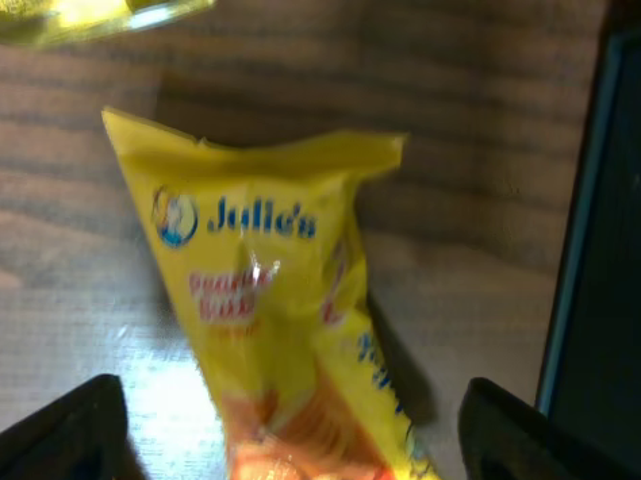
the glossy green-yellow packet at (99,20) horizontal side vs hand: left
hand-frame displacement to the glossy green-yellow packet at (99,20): 4.5 cm left, 7.4 cm up, 4.8 cm forward
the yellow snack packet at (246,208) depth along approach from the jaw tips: 1.3 cm
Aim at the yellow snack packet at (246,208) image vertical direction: up
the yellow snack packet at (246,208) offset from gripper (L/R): 0.8 cm left
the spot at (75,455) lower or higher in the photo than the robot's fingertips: lower
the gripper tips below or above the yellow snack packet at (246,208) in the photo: below
